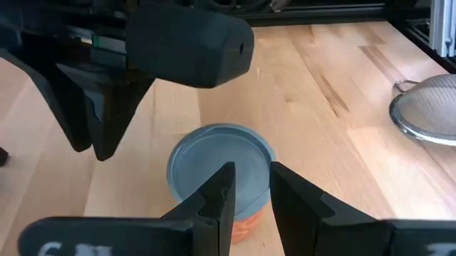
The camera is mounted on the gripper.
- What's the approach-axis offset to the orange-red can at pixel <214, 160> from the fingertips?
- 0.8 in
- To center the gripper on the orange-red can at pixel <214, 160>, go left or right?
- Left
